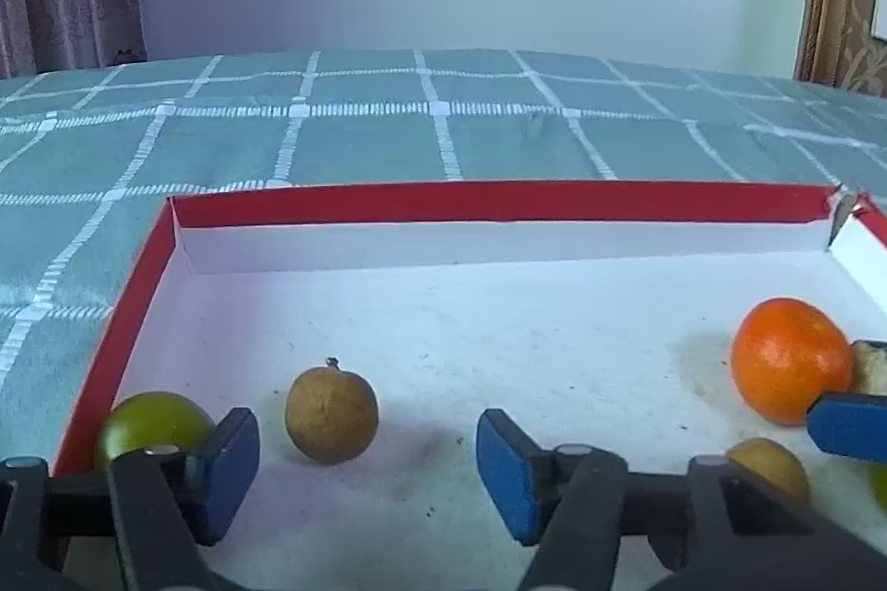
Prompt: Which way should I push the brown longan to get it closer to the green fruit at pixel (x=153, y=423): right or left, from the camera's view?
Response: left

Prompt: If the green fruit at pixel (x=153, y=423) tows the brown longan behind it, which way is the pair heading in the image, right or left?
Response: left

